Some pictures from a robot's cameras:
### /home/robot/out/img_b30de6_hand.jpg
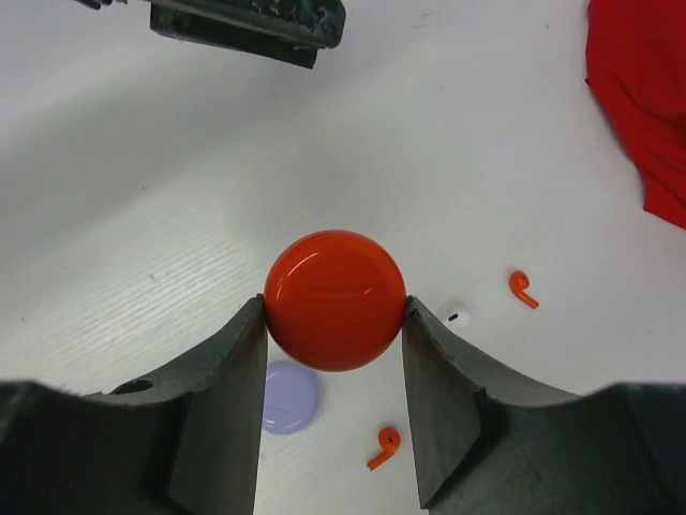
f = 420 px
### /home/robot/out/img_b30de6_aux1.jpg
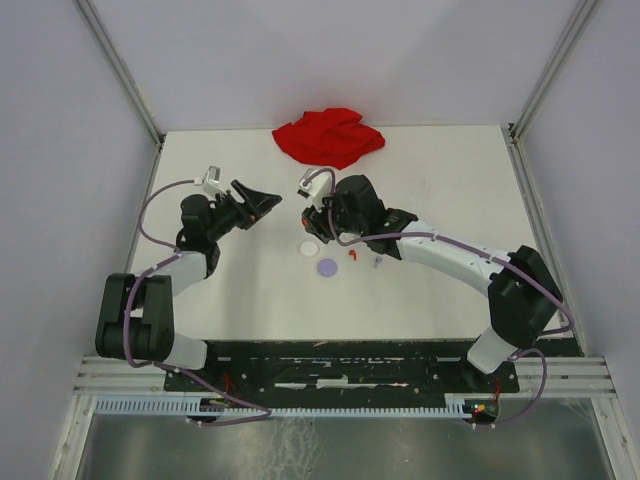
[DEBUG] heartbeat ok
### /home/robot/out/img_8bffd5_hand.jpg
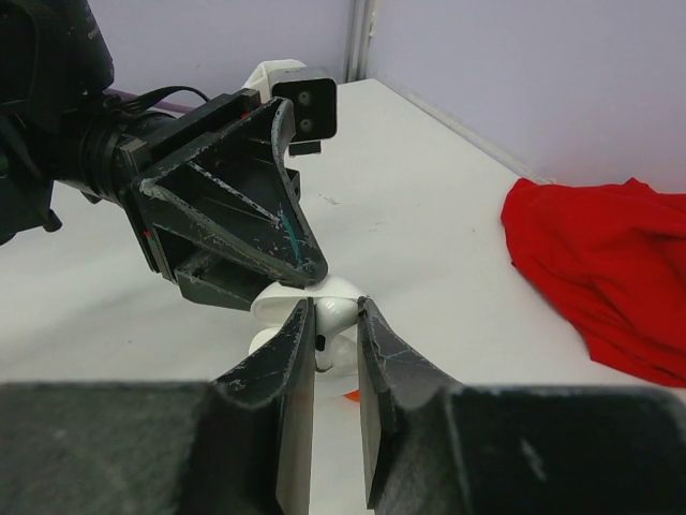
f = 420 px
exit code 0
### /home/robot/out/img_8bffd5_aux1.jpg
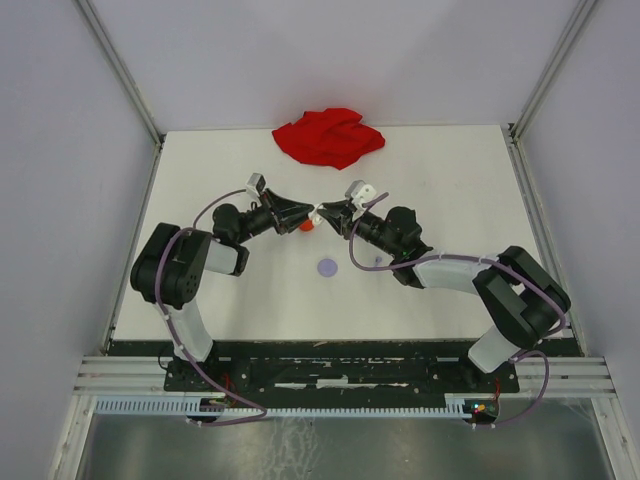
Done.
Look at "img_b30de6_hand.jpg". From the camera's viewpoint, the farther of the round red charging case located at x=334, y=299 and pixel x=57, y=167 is pixel x=57, y=167.
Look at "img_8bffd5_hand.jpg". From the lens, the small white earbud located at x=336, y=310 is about 15 cm away.
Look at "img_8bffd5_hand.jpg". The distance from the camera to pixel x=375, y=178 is 54 cm.
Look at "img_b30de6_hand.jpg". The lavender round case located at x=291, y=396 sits 28 cm from the camera.
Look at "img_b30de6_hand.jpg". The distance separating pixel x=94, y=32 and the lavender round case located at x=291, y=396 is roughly 32 cm.
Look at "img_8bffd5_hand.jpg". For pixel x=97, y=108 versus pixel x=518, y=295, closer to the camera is pixel x=97, y=108.
